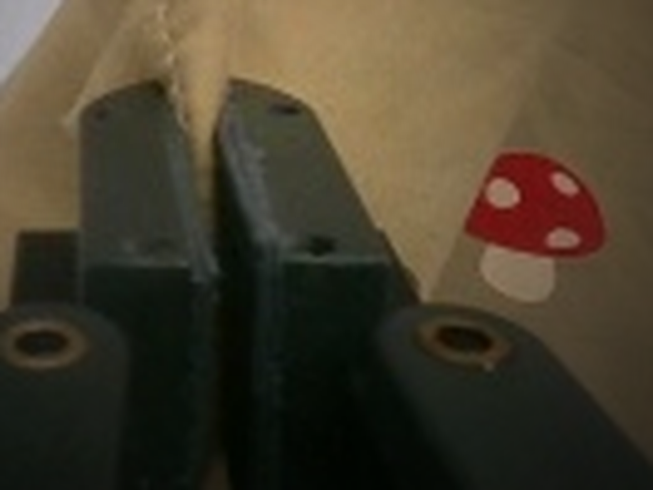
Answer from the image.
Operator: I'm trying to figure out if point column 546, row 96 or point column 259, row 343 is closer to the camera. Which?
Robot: point column 259, row 343
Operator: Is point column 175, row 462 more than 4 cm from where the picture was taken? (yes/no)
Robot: yes
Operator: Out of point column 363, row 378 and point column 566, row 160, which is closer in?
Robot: point column 363, row 378
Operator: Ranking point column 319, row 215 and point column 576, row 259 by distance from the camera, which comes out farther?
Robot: point column 576, row 259
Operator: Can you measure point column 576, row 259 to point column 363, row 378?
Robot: 12.4 cm
